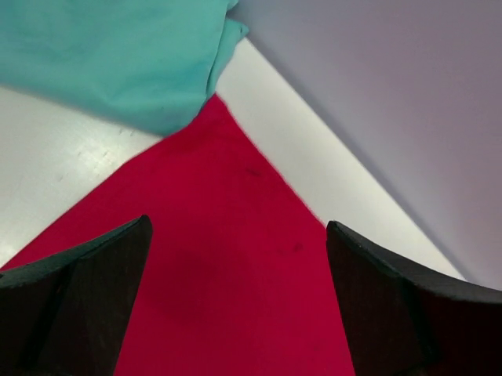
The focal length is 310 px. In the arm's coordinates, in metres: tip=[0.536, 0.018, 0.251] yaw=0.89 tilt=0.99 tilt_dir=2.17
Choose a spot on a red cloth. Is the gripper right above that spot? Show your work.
Red cloth: at (236, 299)
Where the gripper would land: (166, 212)
Gap right in the image ≈ 0.090 m
Gap up in the image ≈ -0.113 m
Image right, in the arm's axes = (cos(yaw), sin(yaw)) = (cos(0.89), sin(0.89)) = (0.629, 0.777)
Image up, in the arm's axes = (-sin(yaw), cos(yaw)) = (-0.777, 0.629)
Move = gap right × image right + gap up × image up = 0.090 × (0.629, 0.777) + (-0.113) × (-0.777, 0.629) = (0.144, -0.001) m
New position = tip + move = (0.536, 0.018) + (0.144, -0.001) = (0.680, 0.017) m
Distance to move = √(0.144² + (-0.001)²) = 0.144 m
Lined up (within 0.02 m)? 0.144 ≥ 0.02, so no
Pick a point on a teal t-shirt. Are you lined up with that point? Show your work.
Teal t-shirt: at (138, 63)
Where the gripper would land: (166, 212)
Gap right in the image ≈ -0.040 m
Gap up in the image ≈ 0.156 m
Image right, in the arm's axes = (cos(yaw), sin(yaw)) = (cos(0.89), sin(0.89)) = (0.629, 0.777)
Image up, in the arm's axes = (-sin(yaw), cos(yaw)) = (-0.777, 0.629)
Move = gap right × image right + gap up × image up = -0.040 × (0.629, 0.777) + 0.156 × (-0.777, 0.629) = (-0.146, 0.067) m
New position = tip + move = (0.536, 0.018) + (-0.146, 0.067) = (0.390, 0.085) m
Distance to move = √((-0.146)² + 0.067²) = 0.161 m
Lined up (within 0.02 m)? 0.161 ≥ 0.02, so no
